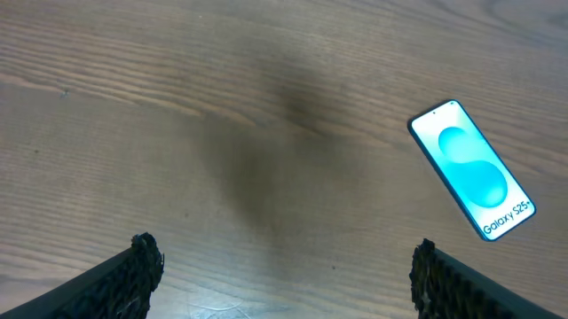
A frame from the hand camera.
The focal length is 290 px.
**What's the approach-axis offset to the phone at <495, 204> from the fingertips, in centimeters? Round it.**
19 centimeters

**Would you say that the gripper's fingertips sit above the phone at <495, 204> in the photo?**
no

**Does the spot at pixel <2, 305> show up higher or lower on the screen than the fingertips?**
lower

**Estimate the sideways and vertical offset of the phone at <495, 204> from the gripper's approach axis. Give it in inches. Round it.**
9 inches to the right, 4 inches down

